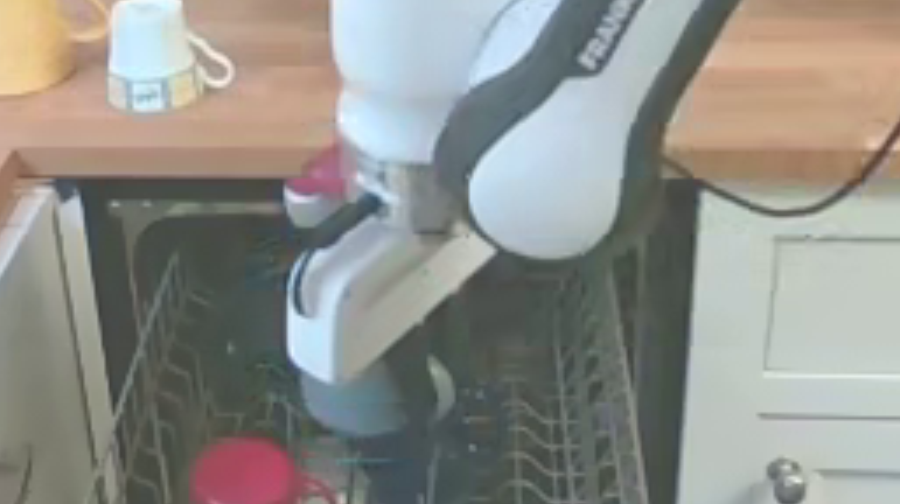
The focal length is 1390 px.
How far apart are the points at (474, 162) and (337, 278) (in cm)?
14.0
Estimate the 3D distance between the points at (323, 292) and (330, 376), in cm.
5.2
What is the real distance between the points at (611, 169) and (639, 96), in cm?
3.5
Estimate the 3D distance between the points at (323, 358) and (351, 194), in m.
0.09
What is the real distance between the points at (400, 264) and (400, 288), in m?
0.01
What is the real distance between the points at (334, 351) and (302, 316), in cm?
2.5
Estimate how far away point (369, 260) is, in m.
0.74
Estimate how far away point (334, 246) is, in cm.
74.4
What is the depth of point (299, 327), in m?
0.76
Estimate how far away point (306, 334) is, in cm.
75.4
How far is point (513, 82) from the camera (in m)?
0.62
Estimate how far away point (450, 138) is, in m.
0.72
